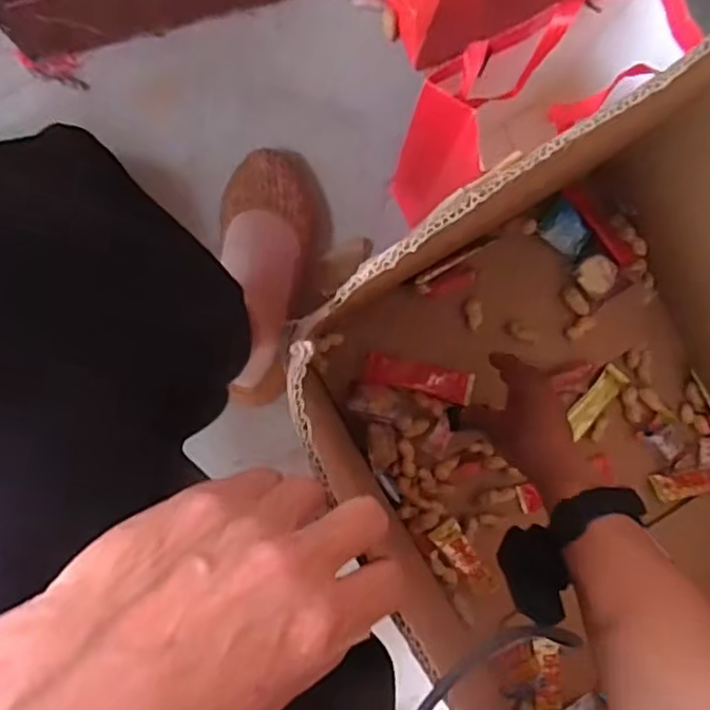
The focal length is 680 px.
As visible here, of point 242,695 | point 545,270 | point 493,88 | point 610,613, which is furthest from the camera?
point 545,270

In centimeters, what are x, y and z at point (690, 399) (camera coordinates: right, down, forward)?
(35.8, 4.8, 69.9)

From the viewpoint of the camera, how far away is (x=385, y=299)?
2.244 ft

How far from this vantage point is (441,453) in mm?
673

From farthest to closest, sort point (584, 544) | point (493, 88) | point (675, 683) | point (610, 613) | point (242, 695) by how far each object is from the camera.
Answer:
point (493, 88) > point (584, 544) > point (610, 613) > point (675, 683) > point (242, 695)

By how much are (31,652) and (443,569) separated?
0.55 metres

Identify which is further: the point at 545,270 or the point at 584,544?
the point at 545,270

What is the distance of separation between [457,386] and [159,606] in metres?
0.50

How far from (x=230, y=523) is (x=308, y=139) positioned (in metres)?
0.57

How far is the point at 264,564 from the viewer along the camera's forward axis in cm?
21.3

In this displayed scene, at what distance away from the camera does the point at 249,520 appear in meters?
0.23

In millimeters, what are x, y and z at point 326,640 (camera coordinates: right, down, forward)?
(-9, 93, 213)

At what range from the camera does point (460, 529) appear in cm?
68.5

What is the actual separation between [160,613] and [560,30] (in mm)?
447

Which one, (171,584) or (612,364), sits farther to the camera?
(612,364)

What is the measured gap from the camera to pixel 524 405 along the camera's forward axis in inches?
20.14

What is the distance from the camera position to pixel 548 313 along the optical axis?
669 millimetres

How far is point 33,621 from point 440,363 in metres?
0.52

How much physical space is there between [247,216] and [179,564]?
1.591 ft

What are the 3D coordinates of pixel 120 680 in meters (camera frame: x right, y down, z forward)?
(-0.068, 0.095, 0.193)

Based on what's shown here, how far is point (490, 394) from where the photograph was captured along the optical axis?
675 millimetres

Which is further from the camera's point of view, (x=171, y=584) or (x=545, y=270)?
(x=545, y=270)

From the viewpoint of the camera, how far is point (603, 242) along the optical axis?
0.68m
